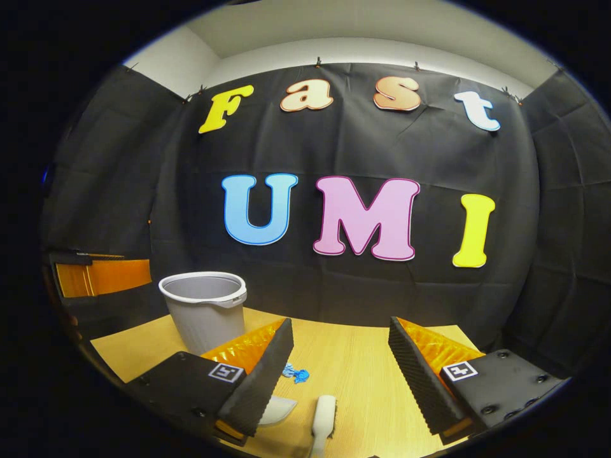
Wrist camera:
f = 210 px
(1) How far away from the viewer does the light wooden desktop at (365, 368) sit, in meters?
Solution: Looks like 0.388 m.
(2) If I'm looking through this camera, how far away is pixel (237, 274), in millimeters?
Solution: Close to 728 mm.
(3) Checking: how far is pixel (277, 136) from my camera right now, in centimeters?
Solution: Looks like 66.7 cm.
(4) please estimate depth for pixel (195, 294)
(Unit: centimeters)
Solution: About 45.8 cm.
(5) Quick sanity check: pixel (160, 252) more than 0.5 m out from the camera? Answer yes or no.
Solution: Yes.
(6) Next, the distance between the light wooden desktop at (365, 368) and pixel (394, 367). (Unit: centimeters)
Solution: I'd say 7.9 cm.
